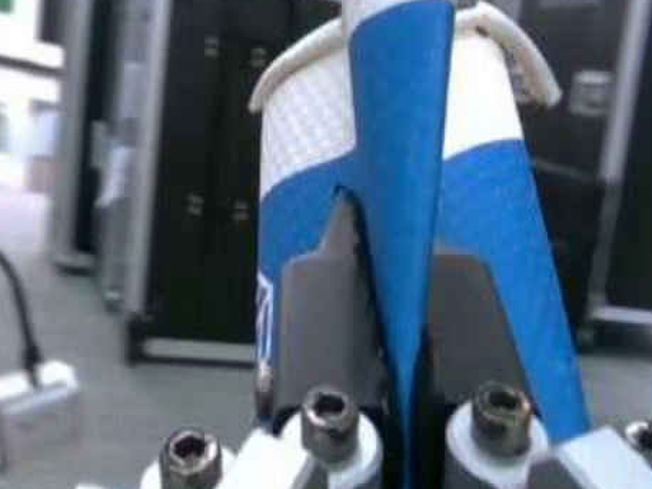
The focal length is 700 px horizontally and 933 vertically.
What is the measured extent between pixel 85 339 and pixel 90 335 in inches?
0.88

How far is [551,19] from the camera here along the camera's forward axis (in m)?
2.36

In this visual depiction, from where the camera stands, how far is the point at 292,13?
1.57 meters

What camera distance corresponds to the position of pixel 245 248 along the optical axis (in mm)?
1636

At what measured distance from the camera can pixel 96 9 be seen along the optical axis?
1883 mm

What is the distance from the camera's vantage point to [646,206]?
7.240 ft

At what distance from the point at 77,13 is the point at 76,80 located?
0.14 meters

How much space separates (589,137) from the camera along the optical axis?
7.090 feet

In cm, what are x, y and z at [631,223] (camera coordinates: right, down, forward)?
(95.3, -5.1, 219.9)

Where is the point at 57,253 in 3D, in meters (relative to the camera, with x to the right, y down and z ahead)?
(-0.778, 0.018, 1.991)

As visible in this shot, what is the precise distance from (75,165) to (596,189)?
4.868 ft

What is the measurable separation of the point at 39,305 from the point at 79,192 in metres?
0.31

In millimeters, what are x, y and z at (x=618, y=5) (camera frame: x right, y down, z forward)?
(872, -540, 2097)

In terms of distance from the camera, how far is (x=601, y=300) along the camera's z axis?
2074mm

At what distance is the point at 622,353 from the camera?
230.2cm

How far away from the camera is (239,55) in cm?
154.8

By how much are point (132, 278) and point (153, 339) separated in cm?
12.1

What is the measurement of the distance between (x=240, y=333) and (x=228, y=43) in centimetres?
51.1
